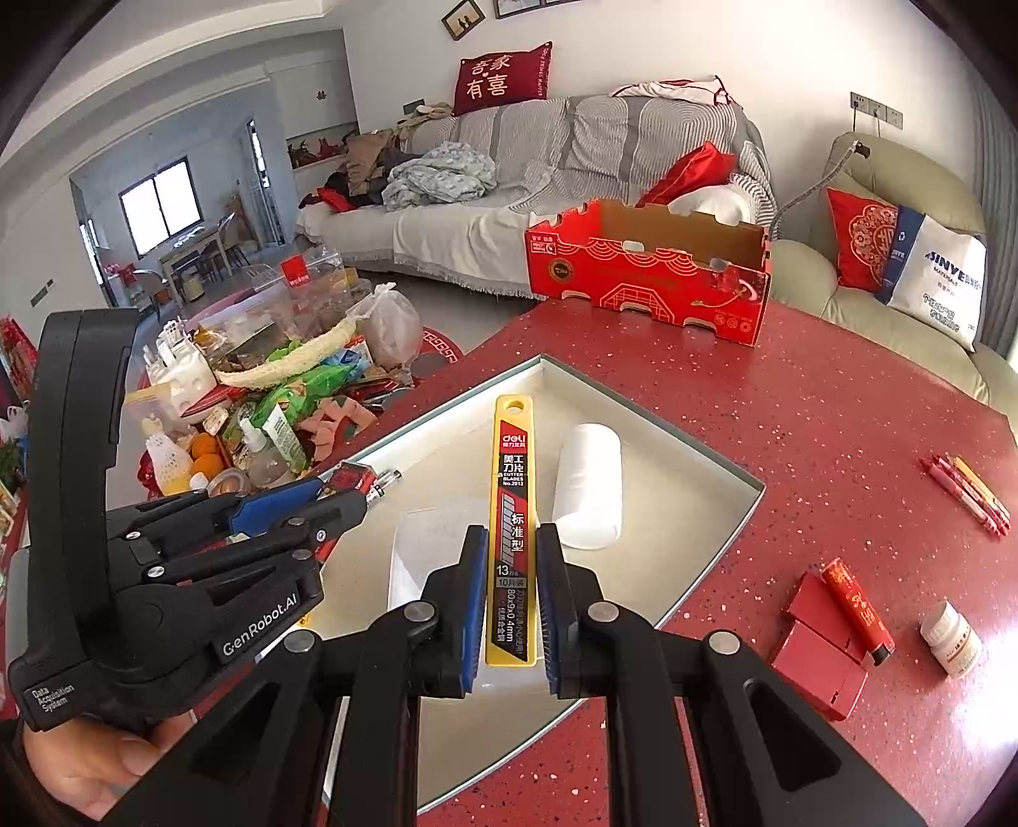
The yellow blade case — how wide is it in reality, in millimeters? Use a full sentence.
The width across the yellow blade case works out to 14 millimetres.
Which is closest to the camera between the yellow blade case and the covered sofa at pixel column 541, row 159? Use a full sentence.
Of the yellow blade case and the covered sofa, the shallower in depth is the yellow blade case.
